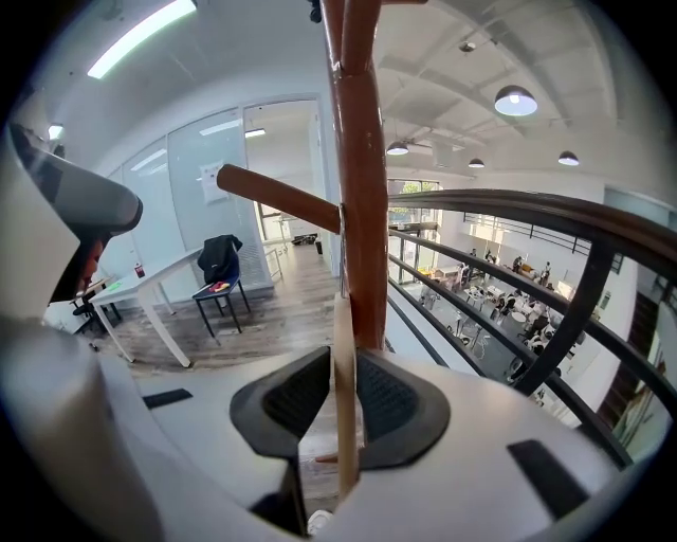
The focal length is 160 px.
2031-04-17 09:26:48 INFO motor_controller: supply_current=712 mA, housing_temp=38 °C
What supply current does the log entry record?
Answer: The log entry records a supply current of 712 mA.
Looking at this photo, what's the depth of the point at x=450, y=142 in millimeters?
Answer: approx. 3322 mm
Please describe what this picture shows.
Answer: The picture shows a gripper holding a thin wooden piece beside a brown wooden post with pegs, on an upper floor with a table and a chair to the left and a railing overlooking a busy lower level to the right.
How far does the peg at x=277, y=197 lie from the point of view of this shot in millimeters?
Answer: approx. 91 mm
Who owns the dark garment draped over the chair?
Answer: The photo cannot show that.
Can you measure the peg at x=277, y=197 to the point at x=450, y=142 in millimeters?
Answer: approx. 5779 mm
